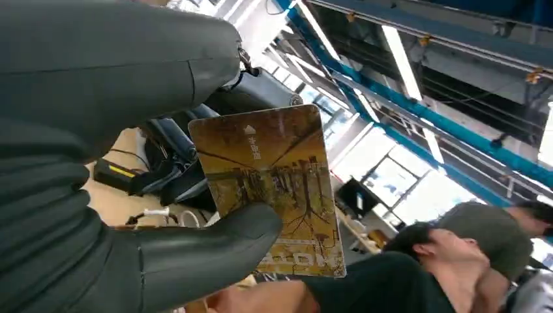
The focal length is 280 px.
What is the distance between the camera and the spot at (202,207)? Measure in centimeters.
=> 80.3
